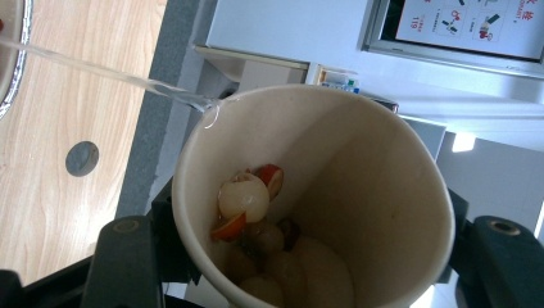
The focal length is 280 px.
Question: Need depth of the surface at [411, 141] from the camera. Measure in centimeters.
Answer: Roughly 8.8 cm.

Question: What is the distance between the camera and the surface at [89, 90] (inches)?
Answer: Roughly 14.0 in.

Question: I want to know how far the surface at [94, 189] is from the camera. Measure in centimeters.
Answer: Roughly 40.5 cm.

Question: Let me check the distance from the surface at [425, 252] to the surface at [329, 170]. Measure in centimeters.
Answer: Roughly 6.2 cm.

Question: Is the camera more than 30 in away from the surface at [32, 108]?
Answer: No.

